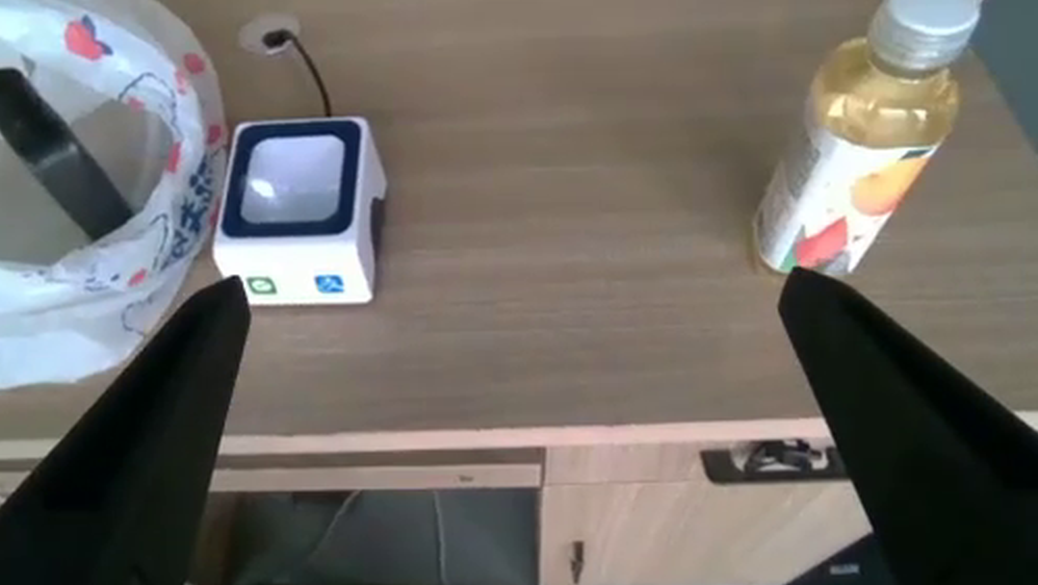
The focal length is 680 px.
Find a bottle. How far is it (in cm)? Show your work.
Position in the image: (883, 107)
Edges: (808, 103), (930, 156)
Size in the image = √((930 − 808)² + (156 − 103)²) = 133 px
True size ≈ 6.4 cm
Distance from the camera = focal length × true size ÷ size in the image = 680 × 6.4 ÷ 133 = 32.7 cm
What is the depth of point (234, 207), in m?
0.429
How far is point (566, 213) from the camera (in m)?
0.481
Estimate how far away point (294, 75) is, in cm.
59.1
